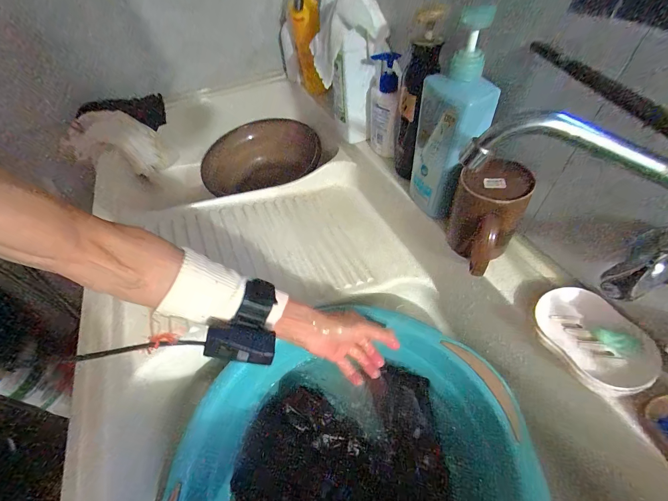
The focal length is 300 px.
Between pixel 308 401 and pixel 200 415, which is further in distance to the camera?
pixel 308 401

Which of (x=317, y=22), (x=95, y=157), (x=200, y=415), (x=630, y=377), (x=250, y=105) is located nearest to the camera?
(x=630, y=377)

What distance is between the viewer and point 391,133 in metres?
0.551

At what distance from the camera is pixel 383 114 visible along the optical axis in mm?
532

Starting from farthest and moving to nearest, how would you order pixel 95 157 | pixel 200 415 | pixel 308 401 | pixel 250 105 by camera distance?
pixel 250 105 > pixel 95 157 > pixel 308 401 > pixel 200 415

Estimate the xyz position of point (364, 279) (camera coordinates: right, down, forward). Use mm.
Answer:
(54, 52, 529)

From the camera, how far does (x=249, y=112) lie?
105.6 cm

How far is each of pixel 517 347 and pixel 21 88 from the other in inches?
42.64

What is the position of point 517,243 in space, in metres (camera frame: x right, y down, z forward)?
(0.251, -0.010, 0.413)

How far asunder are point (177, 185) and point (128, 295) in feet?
1.892

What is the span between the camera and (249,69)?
0.956 meters

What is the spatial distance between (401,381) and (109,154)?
0.807 meters

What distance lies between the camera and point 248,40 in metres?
0.892

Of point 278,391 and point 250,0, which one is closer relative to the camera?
point 278,391

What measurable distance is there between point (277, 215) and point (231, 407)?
362 mm

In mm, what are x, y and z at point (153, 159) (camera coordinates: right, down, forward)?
(-449, -226, 753)

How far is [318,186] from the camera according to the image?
2.221 ft

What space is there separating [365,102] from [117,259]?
47.0cm

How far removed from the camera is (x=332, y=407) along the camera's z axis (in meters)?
0.435

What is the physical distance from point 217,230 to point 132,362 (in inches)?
9.96

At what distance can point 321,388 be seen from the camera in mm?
448

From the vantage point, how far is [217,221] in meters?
0.568

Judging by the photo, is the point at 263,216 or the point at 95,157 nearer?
the point at 263,216
